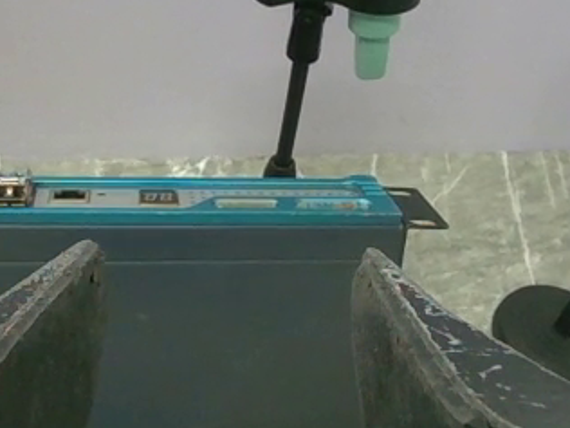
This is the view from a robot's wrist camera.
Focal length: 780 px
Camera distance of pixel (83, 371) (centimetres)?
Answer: 13.1 centimetres
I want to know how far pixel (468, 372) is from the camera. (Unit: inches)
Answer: 3.5 inches
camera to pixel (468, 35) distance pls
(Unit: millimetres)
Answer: 739 millimetres
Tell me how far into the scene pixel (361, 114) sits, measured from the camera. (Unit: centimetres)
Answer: 78.4 centimetres
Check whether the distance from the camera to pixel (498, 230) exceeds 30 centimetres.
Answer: Yep
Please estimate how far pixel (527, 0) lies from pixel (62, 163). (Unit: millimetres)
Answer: 469 millimetres
